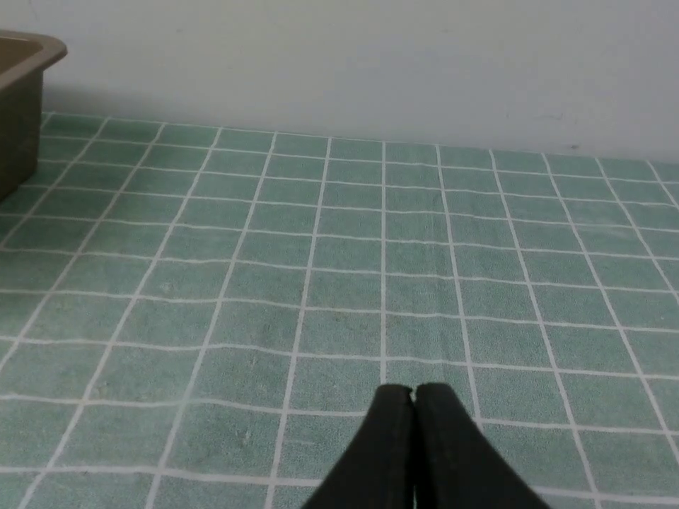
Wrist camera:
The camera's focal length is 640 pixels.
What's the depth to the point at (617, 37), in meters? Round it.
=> I'd estimate 0.52 m.
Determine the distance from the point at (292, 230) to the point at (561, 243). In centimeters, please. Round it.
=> That's roughly 19 cm.
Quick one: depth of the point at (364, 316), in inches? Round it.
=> The camera is 15 in from the point at (364, 316).
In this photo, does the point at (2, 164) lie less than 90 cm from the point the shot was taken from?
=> yes
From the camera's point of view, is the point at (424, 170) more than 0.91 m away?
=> no
